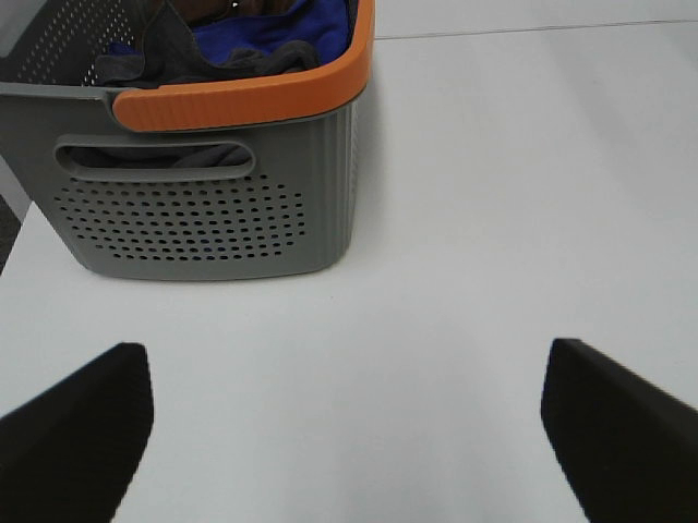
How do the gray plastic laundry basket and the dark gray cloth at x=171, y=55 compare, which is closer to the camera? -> the gray plastic laundry basket
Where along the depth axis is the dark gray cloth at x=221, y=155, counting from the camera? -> ~0.361 m
